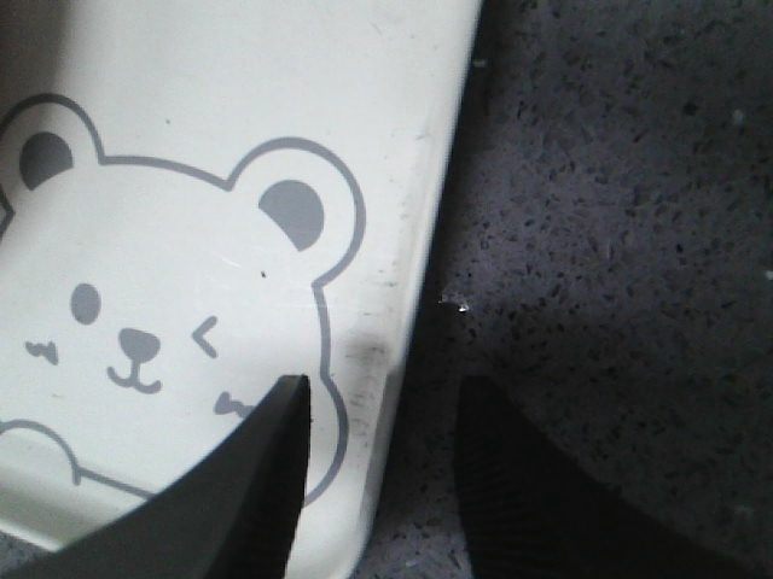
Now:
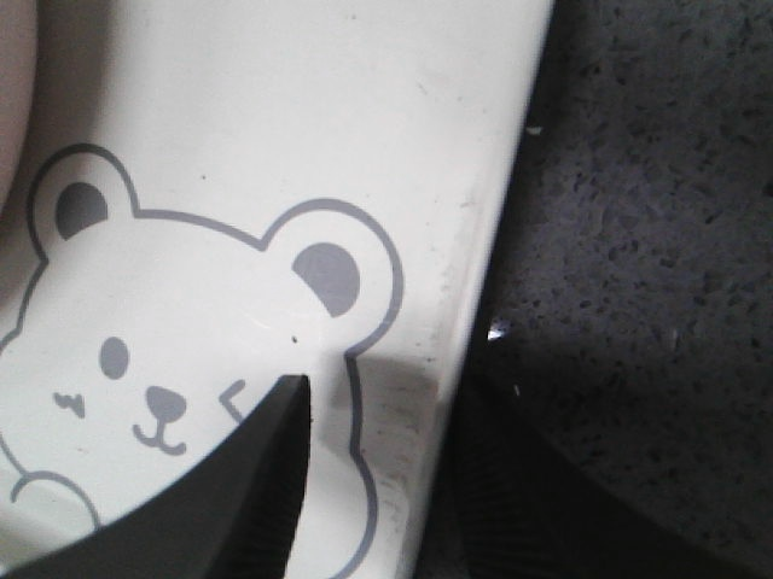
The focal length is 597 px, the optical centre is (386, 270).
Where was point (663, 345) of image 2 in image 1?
[600, 255]
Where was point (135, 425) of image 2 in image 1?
[110, 367]
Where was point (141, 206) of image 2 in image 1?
[107, 153]
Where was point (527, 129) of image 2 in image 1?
[473, 62]
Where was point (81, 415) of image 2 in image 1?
[54, 362]
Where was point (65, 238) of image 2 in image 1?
[31, 188]
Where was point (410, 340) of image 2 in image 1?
[373, 268]
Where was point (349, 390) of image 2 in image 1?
[317, 318]
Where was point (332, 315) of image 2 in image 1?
[299, 249]
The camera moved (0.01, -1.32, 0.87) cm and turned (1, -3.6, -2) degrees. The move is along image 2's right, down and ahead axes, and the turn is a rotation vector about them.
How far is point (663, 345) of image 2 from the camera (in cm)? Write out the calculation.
In image 1: (600, 255)
Lens distortion: small
With the camera's turn undone = (600, 255) rotated by (-1, 3.6, 2) degrees = (644, 274)
Shift in y = 274 - 345 = -71 px
Pixels from centre = 274 - 270 = 4 px
Depth = (focal length * move down - pixels from centre * move ahead) / shift = (597 * (-1.32) - 4 * 0.87) / (-71) = (-788.04 - 3.48) / (-71) = -791.52 / (-71) = 11.1 cm
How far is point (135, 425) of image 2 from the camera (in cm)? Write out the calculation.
In image 1: (110, 367)
Lens distortion: small
With the camera's turn undone = (110, 367) rotated by (-1, 3.6, 2) degrees = (150, 366)
Shift in y = 366 - 425 = -59 px
Pixels from centre = 366 - 270 = 96 px
Depth = (focal length * move down - pixels from centre * move ahead) / shift = (597 * (-1.32) - 96 * 0.87) / (-59) = (-788.04 - 83.52) / (-59) = -871.56 / (-59) = 14.8 cm
